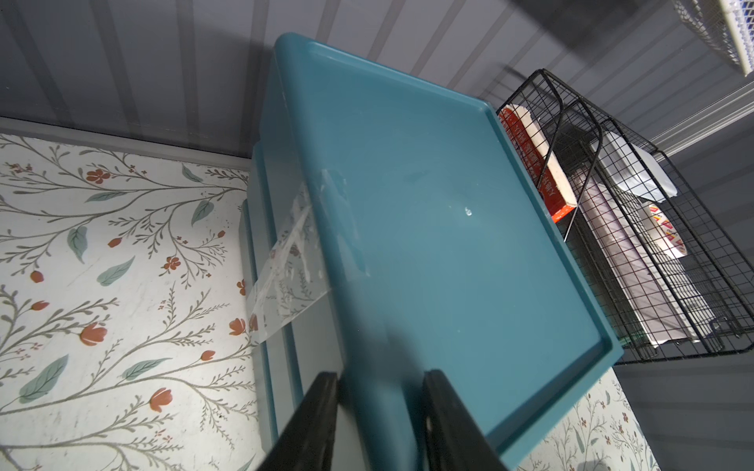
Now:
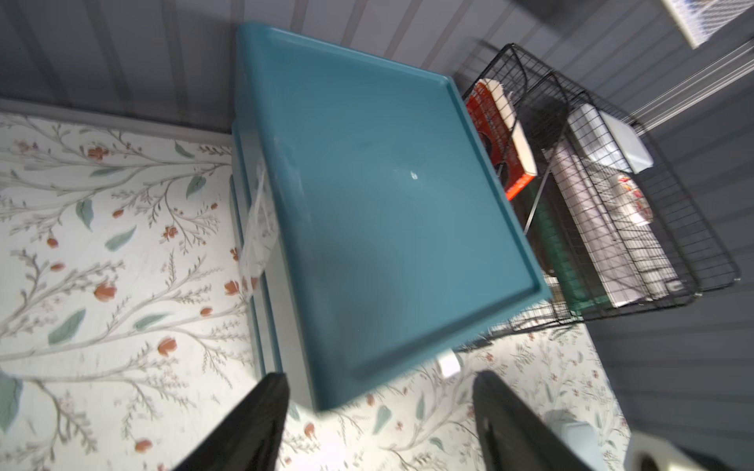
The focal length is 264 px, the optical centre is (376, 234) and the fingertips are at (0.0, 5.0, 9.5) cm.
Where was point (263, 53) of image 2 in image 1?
[304, 71]
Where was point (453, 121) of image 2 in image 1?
[497, 152]
